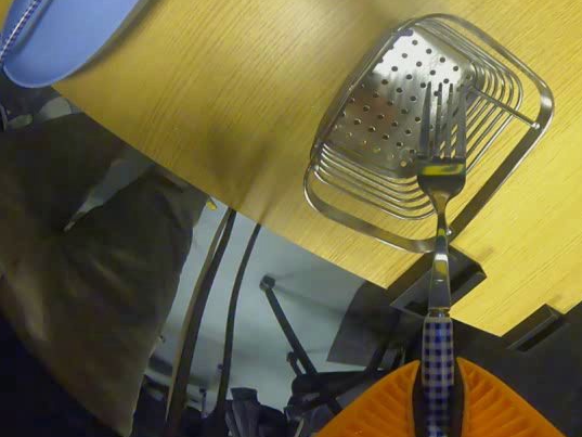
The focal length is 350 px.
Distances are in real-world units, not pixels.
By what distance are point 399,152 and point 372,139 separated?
22 millimetres

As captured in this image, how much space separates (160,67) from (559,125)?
301 mm

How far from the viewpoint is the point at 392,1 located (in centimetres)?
17.8

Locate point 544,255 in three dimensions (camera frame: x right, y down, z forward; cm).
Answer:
(23.4, 4.1, 27.0)

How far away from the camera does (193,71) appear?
0.736ft

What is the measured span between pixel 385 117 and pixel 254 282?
41.69 inches

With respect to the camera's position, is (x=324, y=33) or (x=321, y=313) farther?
(x=321, y=313)

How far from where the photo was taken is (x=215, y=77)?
22.6 cm

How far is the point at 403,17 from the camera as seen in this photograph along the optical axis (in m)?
0.183

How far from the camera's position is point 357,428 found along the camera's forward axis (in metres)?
0.085

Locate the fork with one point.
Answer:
(440, 254)

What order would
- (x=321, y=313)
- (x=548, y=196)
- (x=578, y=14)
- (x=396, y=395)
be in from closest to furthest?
(x=396, y=395) → (x=578, y=14) → (x=548, y=196) → (x=321, y=313)

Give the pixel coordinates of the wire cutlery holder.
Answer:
(388,104)

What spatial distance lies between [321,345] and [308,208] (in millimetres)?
1241

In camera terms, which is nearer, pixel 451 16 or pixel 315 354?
pixel 451 16

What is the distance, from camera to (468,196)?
0.249m

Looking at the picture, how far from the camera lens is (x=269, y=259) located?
3.776 ft

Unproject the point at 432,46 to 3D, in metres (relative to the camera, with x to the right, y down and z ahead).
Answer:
(0.079, -0.128, 0.189)

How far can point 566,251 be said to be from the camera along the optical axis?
0.263 m
